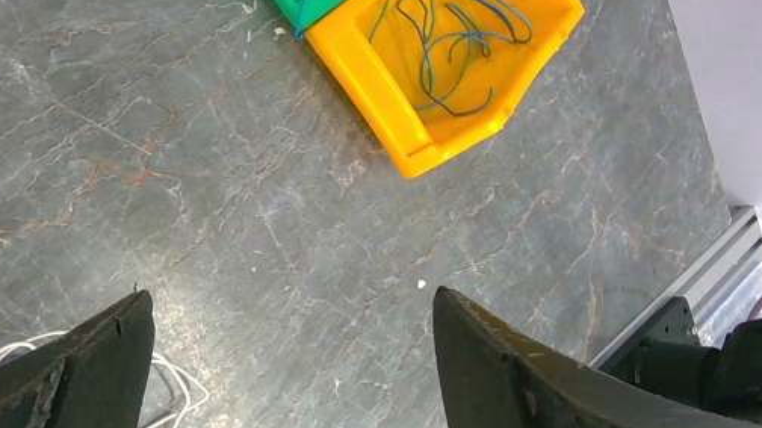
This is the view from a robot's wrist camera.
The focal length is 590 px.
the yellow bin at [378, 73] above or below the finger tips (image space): above
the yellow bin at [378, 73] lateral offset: 5 cm to the right
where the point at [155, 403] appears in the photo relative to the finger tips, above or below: below
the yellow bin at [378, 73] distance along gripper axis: 23 cm
